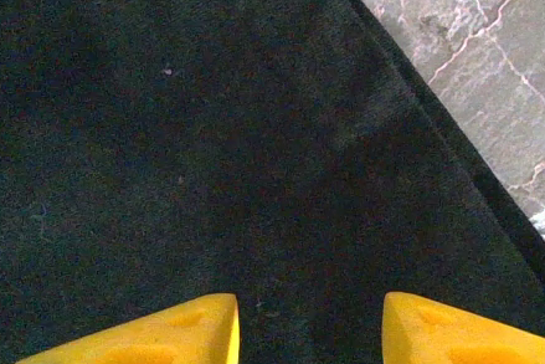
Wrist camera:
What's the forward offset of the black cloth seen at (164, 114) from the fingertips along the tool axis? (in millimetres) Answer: 25 mm
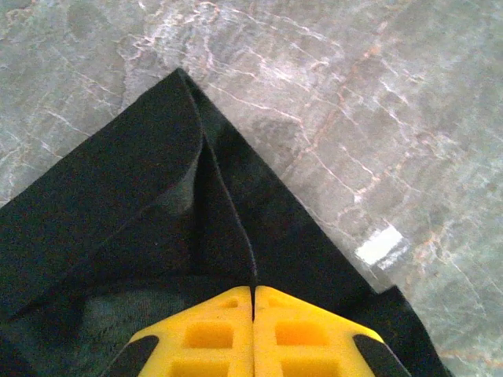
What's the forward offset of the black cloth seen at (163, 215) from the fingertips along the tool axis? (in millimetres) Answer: 47 mm
